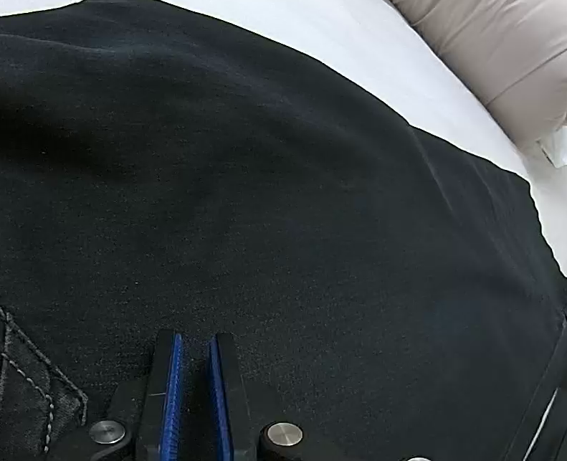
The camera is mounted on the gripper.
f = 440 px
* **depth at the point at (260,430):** 81 millimetres
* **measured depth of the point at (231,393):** 93 millimetres
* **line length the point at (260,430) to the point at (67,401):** 52 millimetres
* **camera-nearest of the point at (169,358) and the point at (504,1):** the point at (169,358)
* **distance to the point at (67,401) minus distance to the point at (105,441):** 27 millimetres
